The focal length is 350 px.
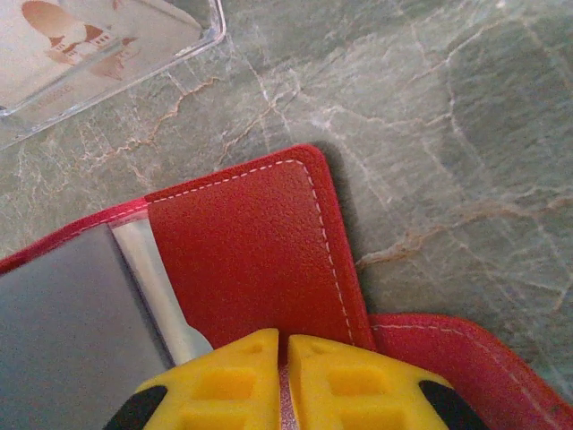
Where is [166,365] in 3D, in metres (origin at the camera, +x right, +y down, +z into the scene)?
(-0.040, 0.049, 0.111)

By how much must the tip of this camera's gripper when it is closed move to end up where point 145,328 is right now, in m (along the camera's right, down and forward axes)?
(-0.045, 0.001, 0.014)

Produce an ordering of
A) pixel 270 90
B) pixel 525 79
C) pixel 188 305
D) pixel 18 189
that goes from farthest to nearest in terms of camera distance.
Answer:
pixel 18 189 > pixel 188 305 > pixel 270 90 > pixel 525 79

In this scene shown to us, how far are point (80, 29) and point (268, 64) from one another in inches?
1.75

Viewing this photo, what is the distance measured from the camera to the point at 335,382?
0.069m

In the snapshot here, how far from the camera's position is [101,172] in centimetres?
11.5

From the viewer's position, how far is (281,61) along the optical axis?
2.90 inches

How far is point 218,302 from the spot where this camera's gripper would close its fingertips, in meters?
0.023

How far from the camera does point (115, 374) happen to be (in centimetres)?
11.0

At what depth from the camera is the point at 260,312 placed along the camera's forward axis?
0.090 metres

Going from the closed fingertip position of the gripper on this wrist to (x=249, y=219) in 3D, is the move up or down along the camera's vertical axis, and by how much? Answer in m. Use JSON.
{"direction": "up", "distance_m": 0.034}

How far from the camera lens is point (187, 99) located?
8.9 cm

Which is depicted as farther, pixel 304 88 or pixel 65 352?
pixel 65 352

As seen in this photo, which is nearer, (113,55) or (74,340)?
(113,55)

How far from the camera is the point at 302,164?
0.074m

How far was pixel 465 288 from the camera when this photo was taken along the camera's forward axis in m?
0.067

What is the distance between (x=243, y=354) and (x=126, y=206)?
0.182ft

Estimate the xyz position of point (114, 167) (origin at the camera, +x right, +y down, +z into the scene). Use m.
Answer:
(-0.056, -0.014, 0.111)

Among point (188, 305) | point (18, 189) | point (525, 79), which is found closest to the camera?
point (525, 79)

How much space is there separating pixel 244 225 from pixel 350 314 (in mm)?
32

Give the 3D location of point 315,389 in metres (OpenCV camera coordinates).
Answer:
(0.005, 0.032, 0.062)

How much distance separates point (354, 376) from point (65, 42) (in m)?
0.101

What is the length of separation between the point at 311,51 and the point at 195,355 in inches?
3.56

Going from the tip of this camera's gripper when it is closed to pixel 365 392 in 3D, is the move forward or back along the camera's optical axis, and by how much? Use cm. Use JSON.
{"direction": "back", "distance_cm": 2.2}

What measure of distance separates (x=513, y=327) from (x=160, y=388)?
6.6 centimetres

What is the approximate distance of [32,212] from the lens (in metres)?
0.147
